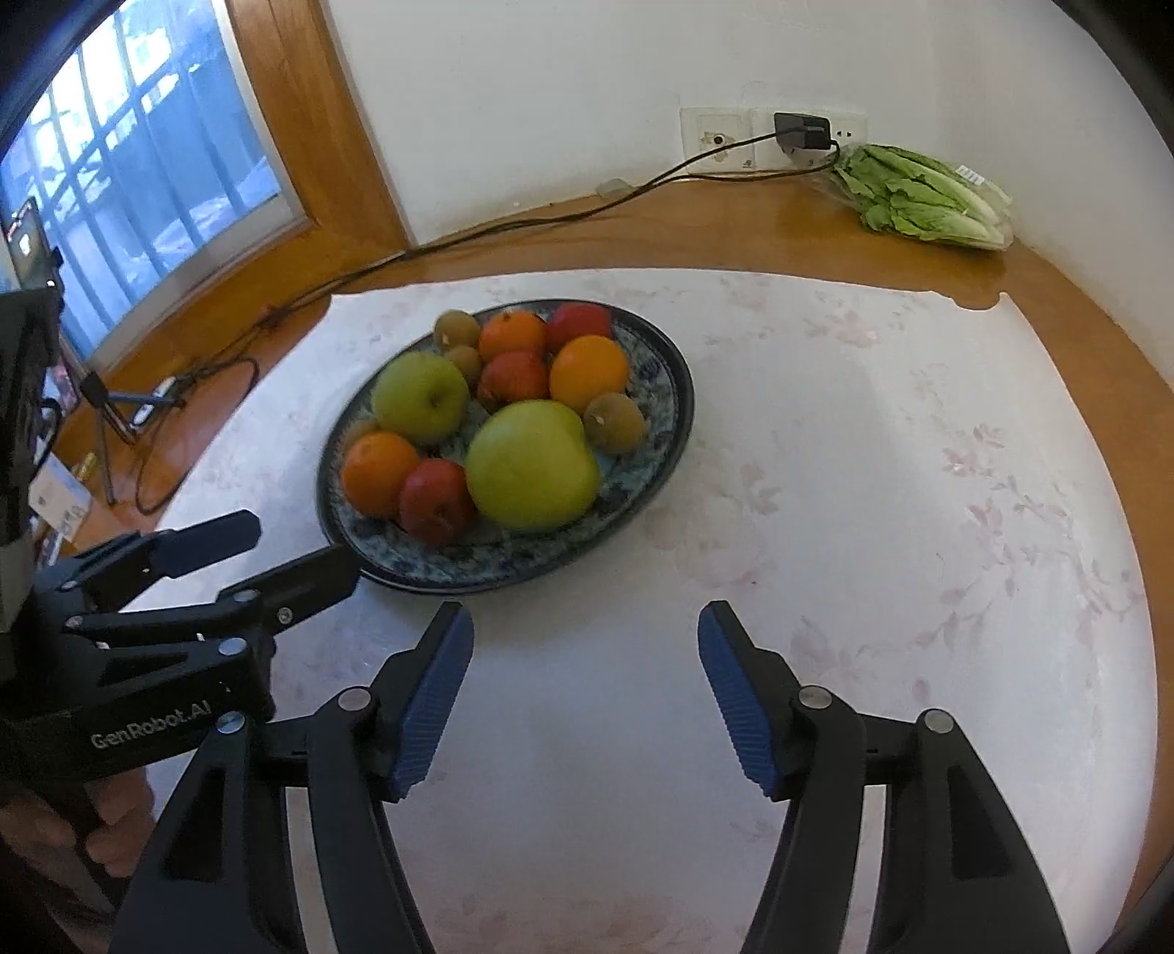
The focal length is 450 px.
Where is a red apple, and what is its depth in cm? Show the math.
Location: (438, 508)
Endpoints: (421, 462), (447, 544)
Span in the image = √((447 − 421)² + (544 − 462)²) = 86 px
Real span ≈ 3.1 cm
Depth = focal length × real span ÷ span in the image = 450 × 3.1 ÷ 86 = 16.2 cm
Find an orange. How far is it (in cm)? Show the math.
Location: (588, 369)
Endpoints: (550, 392), (623, 351)
Span in the image = √((623 − 550)² + (392 − 351)²) = 84 px
Real span ≈ 3.4 cm
Depth = focal length × real span ÷ span in the image = 450 × 3.4 ÷ 84 = 18.2 cm
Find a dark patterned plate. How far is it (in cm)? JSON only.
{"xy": [491, 558], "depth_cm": 15.7}
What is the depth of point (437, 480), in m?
0.150
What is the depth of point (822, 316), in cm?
22.2
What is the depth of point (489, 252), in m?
0.378
